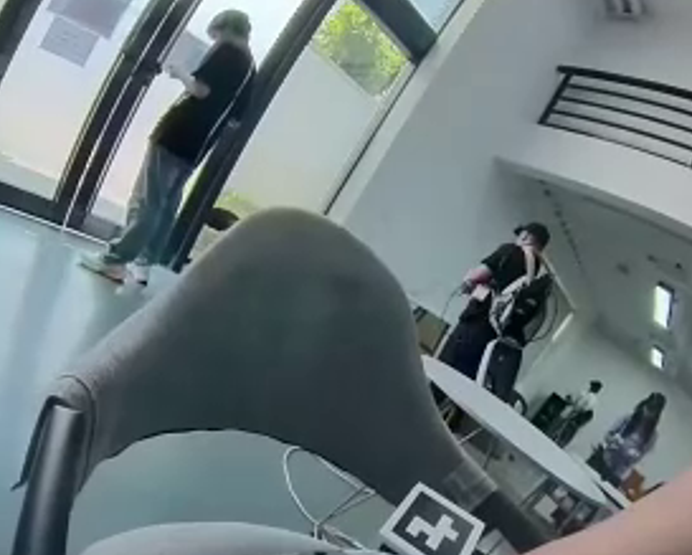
pixel column 384, row 168 observed depth (m):
3.01
pixel column 206, row 447 observed depth (m):
1.14
pixel column 645, row 323 observed depth (m):
4.80
the backrest at column 257, row 356 observed depth (m):
0.40
pixel column 363, row 201 observed depth (m):
3.03
pixel column 160, row 553 observed depth (m):
0.27
Euclidean the backrest at column 257, row 356–pixel column 363, row 201 (m):
2.72
pixel column 384, row 168 ↔ pixel column 645, row 323 distance (m):
4.56
